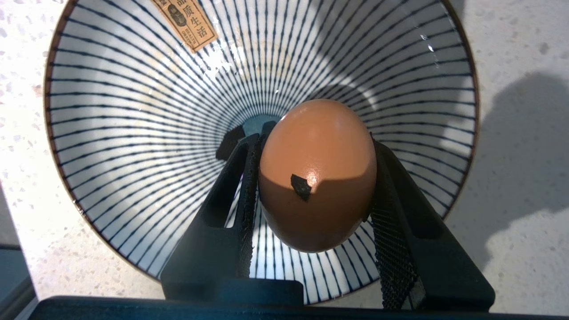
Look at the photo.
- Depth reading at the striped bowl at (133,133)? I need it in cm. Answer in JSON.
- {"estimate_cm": 14}
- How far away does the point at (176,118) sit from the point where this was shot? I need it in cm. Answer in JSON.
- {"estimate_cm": 14}
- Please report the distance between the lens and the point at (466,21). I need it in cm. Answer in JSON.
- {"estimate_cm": 13}
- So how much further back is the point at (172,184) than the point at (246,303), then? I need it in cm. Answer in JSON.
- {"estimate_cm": 10}
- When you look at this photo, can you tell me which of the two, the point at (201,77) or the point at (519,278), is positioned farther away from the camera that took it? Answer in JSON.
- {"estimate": "point at (519,278)"}
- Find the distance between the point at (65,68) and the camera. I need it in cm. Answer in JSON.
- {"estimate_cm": 11}
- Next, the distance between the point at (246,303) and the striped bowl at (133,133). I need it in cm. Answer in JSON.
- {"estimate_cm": 12}
